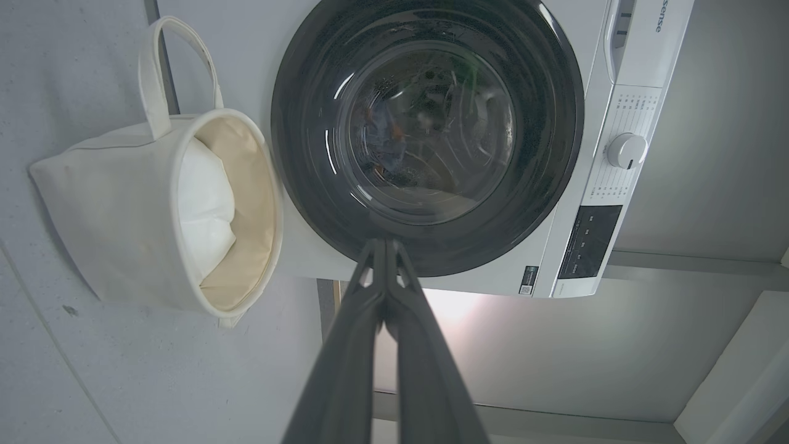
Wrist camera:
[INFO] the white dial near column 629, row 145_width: 2.1 in
